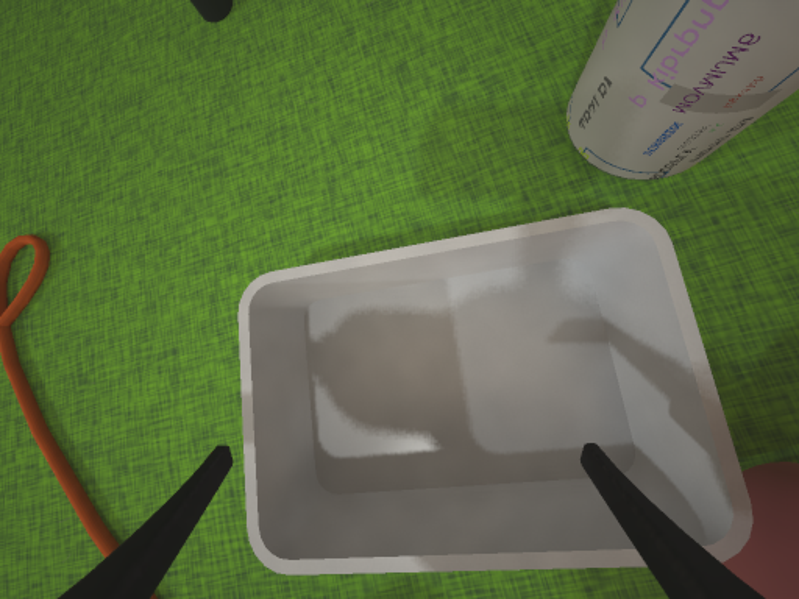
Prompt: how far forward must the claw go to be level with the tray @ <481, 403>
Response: approximately 1.8 in

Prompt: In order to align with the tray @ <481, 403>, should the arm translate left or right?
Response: right

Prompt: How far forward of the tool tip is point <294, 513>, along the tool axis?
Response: approximately 0.6 in

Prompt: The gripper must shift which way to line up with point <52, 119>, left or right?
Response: left

